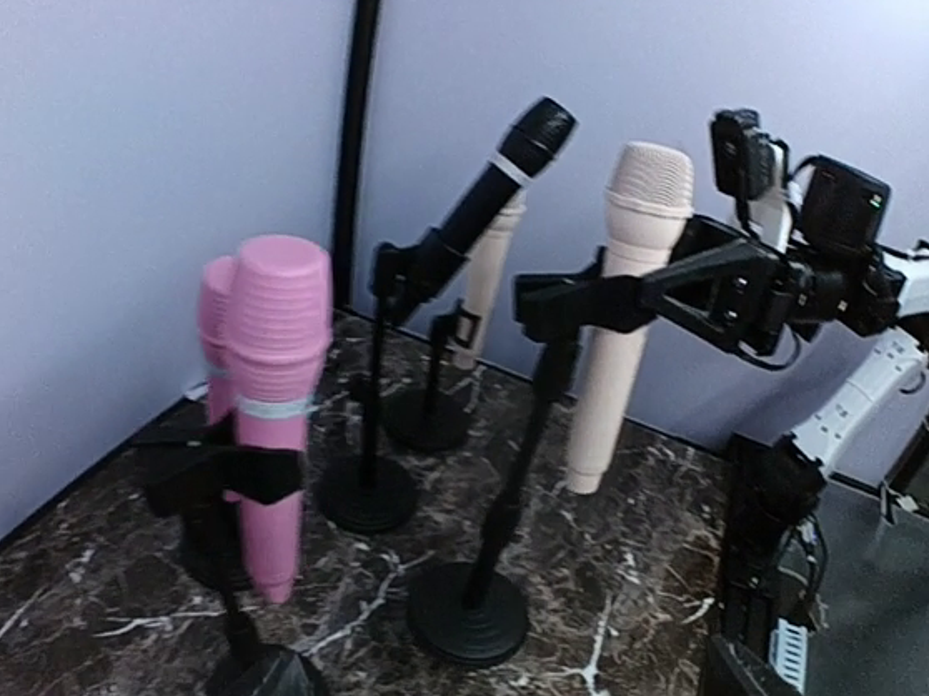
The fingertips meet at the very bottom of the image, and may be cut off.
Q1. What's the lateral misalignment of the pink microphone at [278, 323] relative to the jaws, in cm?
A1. Estimate: 8.3 cm left.

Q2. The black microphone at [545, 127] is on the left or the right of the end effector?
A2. Right for the black microphone at [545, 127].

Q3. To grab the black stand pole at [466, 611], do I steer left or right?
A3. That's left.

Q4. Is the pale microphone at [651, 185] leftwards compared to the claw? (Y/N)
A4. N.

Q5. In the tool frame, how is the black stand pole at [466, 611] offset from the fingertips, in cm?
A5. Go 2.7 cm left, 29.5 cm down and 29.3 cm forward.

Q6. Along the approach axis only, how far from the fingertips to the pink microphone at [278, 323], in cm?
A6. Something like 13.1 cm.

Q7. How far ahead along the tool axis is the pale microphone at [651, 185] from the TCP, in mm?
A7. 235 mm or so.

